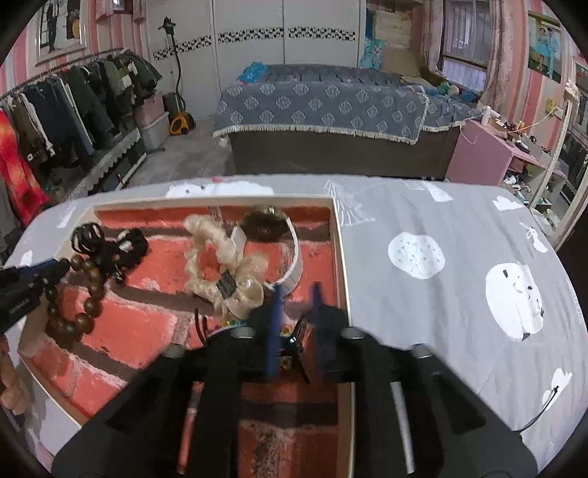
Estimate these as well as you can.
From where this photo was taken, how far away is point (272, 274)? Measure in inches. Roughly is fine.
I'd estimate 7 inches.
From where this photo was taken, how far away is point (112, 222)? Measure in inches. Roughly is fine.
I'd estimate 9 inches.
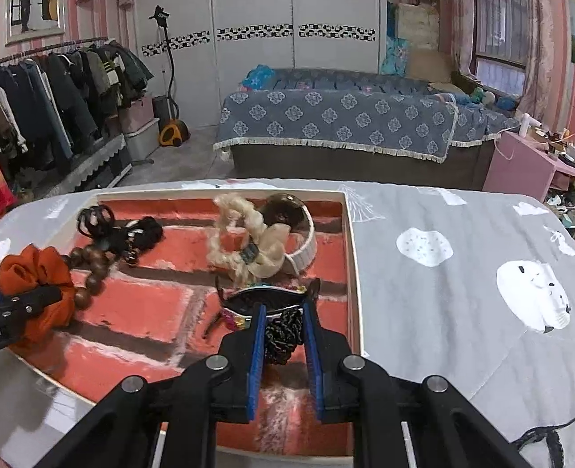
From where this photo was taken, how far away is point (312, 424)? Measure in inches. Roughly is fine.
I'd estimate 5 inches.
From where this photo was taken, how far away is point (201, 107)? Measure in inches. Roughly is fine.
I'd estimate 122 inches.
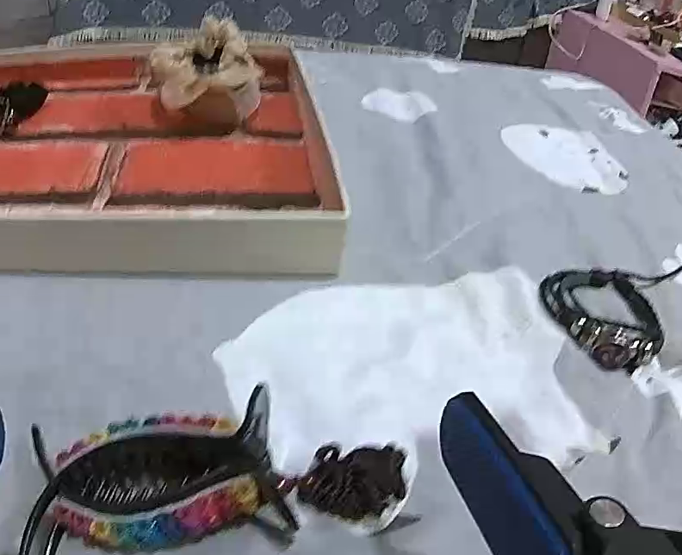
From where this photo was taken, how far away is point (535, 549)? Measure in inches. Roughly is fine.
I'd estimate 3 inches.
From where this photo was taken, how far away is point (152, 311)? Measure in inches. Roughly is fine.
I'd estimate 8 inches.
